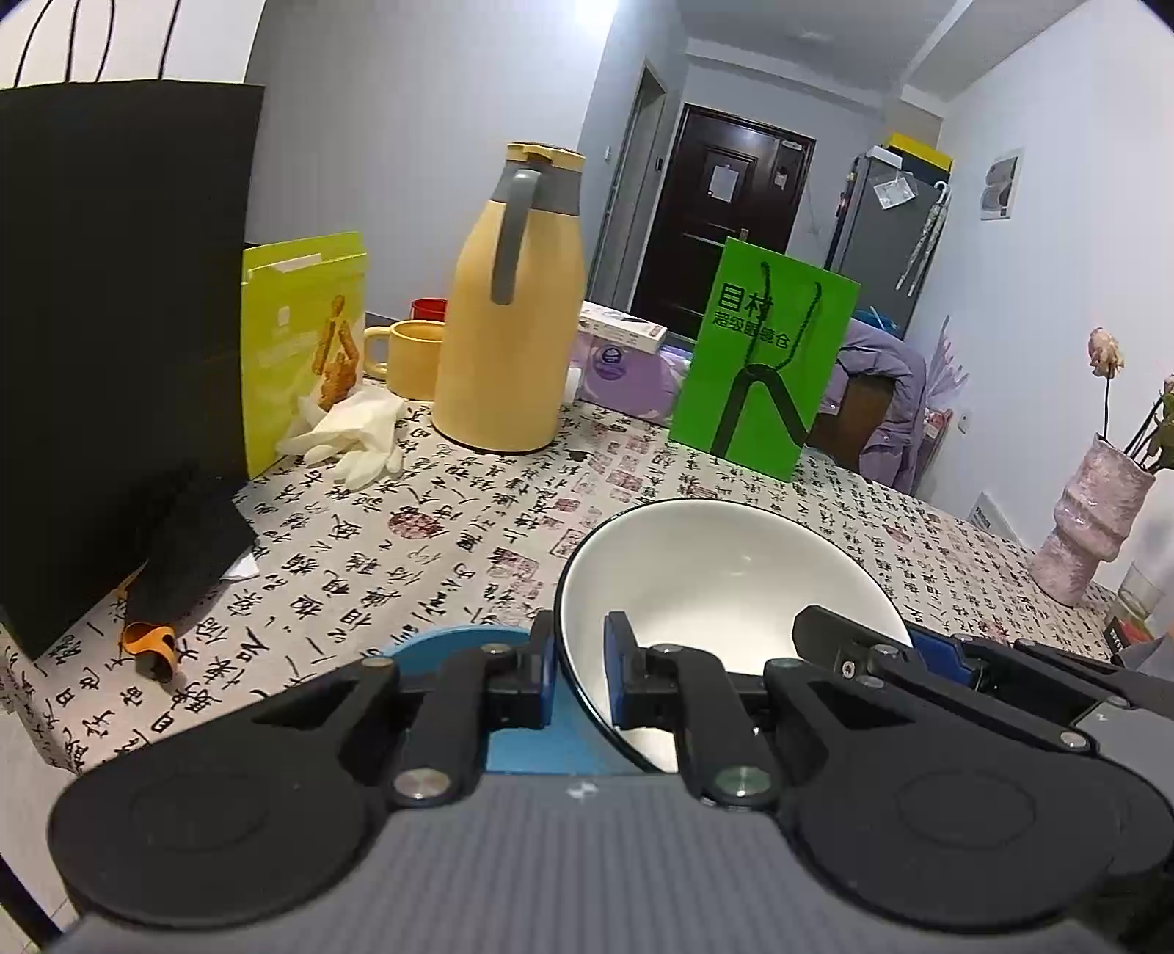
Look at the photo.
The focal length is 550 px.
Pick the farther one: the large white bowl or the yellow mug.
Answer:
Of the large white bowl and the yellow mug, the one sitting further away is the yellow mug.
please estimate depth for the patterned tablecloth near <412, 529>
(in cm)
Answer:
From where the picture was taken, the patterned tablecloth is about 43.8 cm away.
How wide is the yellow thermos jug from the gripper's point of view (cm)?
Answer:
From the image, the width of the yellow thermos jug is estimated at 13.5 cm.
Depth-wise, which is further back, the green bag near <767, 368> or the yellow-green bag near <305, 346>?
Answer:
Of the green bag near <767, 368> and the yellow-green bag near <305, 346>, the more remote from the camera is the green bag.
